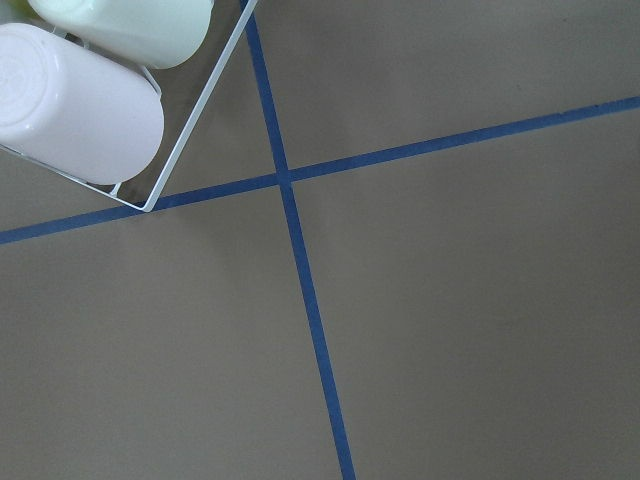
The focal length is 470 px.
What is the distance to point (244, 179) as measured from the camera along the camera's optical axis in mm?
377

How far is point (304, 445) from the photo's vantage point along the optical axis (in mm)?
363

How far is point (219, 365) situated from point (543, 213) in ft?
0.942

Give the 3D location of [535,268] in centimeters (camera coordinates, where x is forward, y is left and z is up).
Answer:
(37.5, -17.3, -2.1)

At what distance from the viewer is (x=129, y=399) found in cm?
36.3

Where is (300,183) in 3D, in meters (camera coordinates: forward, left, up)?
(0.377, 0.016, 0.048)

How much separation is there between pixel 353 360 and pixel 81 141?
0.245 metres

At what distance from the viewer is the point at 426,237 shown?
0.375 metres

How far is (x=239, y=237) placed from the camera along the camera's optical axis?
0.373m

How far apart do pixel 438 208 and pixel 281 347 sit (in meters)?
0.168

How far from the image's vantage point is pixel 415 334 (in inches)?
14.56

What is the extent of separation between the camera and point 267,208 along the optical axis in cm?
37.5

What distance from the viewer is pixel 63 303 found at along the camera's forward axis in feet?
1.207

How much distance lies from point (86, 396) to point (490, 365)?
318 millimetres

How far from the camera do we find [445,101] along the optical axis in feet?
1.258

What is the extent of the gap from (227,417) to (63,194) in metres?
0.221

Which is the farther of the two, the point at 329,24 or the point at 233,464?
the point at 329,24

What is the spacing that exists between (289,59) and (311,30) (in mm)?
31

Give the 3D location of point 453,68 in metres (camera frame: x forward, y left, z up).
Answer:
(0.385, -0.110, 0.144)
